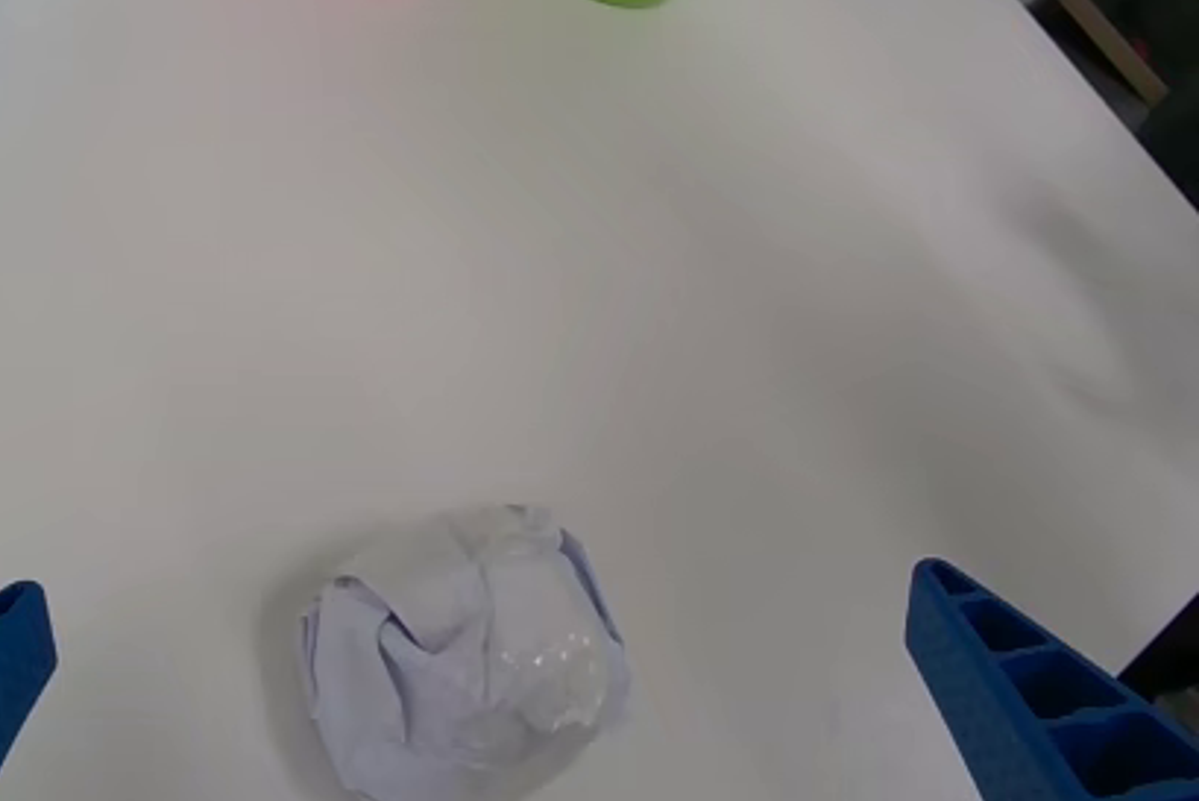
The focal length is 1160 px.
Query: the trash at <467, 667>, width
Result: 0.076m
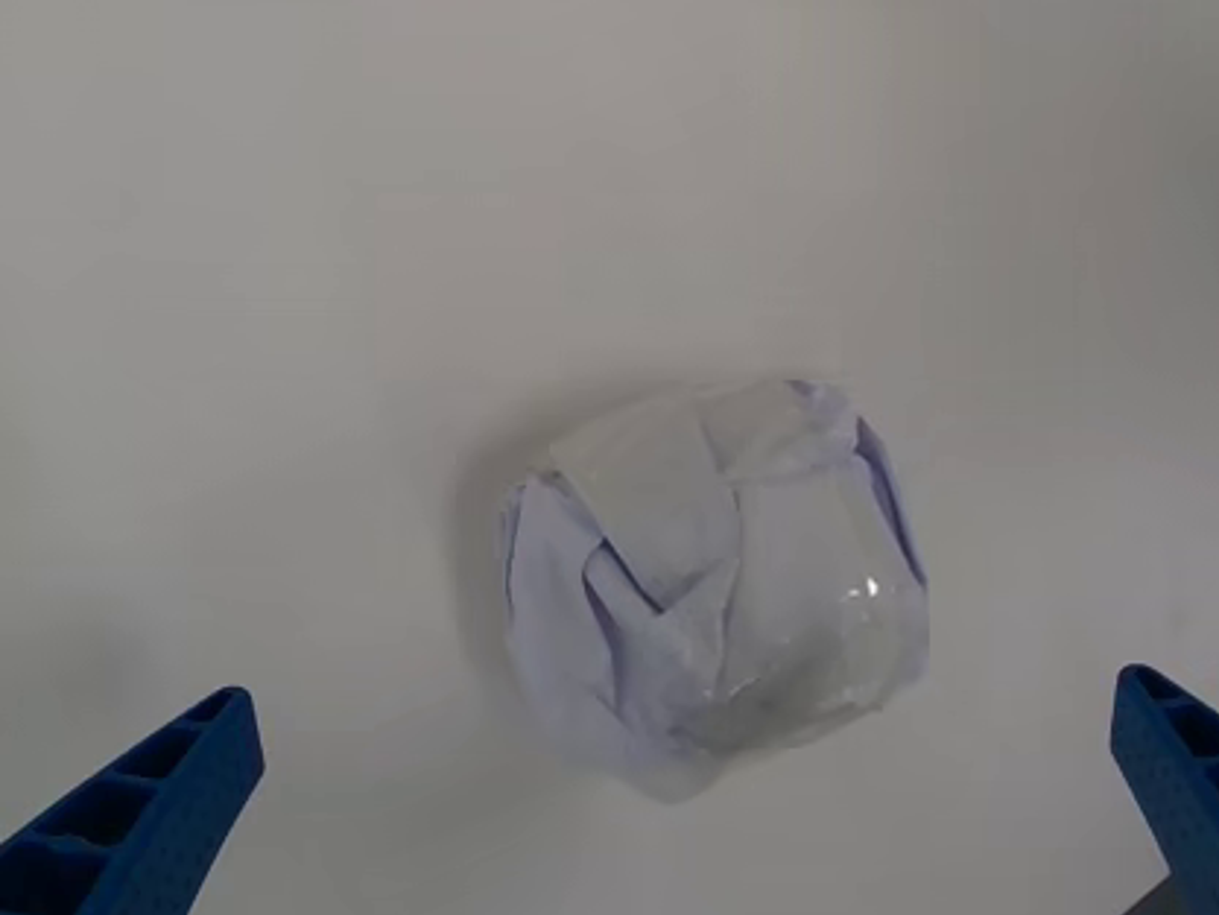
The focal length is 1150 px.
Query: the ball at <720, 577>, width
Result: 0.076m
